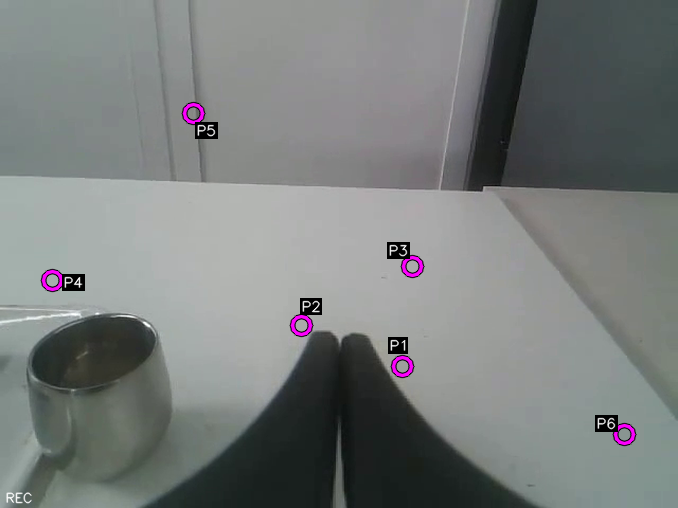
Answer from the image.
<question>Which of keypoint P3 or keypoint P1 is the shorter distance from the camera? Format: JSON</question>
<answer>{"answer": "keypoint P1"}</answer>
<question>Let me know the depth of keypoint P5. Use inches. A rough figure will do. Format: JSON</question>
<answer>{"answer_in": 35}</answer>
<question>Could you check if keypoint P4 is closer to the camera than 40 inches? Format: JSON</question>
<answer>{"answer": true}</answer>
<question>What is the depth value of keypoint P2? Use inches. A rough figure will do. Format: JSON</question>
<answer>{"answer_in": 18}</answer>
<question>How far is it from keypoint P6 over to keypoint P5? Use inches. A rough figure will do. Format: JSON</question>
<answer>{"answer_in": 30}</answer>
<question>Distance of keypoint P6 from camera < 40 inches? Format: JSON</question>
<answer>{"answer": true}</answer>
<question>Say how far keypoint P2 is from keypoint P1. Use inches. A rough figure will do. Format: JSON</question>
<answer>{"answer_in": 4}</answer>
